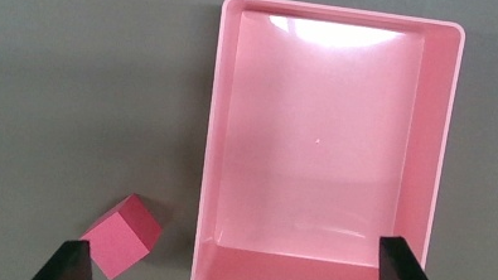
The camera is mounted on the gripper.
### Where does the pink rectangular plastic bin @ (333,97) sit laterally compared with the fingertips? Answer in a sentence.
It's 0.093 m to the right.

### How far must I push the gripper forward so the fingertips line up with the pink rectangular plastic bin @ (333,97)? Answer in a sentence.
I'd say 0.417 m.

